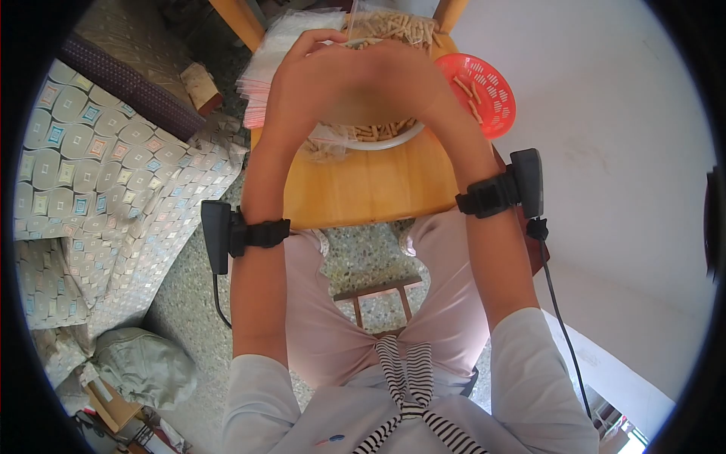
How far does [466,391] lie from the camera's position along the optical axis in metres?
0.345

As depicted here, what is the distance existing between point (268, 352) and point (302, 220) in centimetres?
21.7

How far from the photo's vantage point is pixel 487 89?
1.112 feet

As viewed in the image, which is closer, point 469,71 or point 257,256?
point 257,256

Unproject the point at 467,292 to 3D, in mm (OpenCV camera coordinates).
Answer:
(141, 96, 303)

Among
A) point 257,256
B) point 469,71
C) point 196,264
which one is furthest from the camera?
point 196,264

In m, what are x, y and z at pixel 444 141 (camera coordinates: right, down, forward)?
(0.075, -0.083, 0.211)

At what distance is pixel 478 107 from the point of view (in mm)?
349

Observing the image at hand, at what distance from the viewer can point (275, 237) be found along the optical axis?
0.233 m

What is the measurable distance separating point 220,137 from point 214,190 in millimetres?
213

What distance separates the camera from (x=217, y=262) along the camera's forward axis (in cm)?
18.7

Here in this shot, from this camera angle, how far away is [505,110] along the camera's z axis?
32.5cm

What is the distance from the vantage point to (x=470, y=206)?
0.731ft

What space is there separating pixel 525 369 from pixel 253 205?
31.1cm

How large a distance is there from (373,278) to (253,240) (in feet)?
2.123

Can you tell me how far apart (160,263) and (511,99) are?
3.919 feet

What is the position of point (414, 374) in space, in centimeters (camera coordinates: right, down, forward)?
(6.2, 20.4, 26.8)

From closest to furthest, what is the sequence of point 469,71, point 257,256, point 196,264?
point 257,256
point 469,71
point 196,264

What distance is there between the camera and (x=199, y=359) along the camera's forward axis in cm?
86.0

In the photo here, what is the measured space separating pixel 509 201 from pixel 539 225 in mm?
45

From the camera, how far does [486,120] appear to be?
0.352 meters
